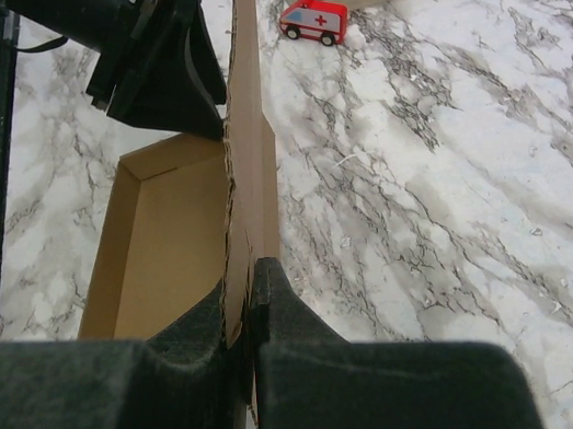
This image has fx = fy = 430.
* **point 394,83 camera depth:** 41.8 centimeters.
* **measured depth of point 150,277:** 32.1 centimeters.
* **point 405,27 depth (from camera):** 45.8 centimeters.
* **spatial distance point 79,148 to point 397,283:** 31.3 centimeters.
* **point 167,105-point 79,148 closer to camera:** Point 167,105.
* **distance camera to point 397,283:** 31.8 centimeters.
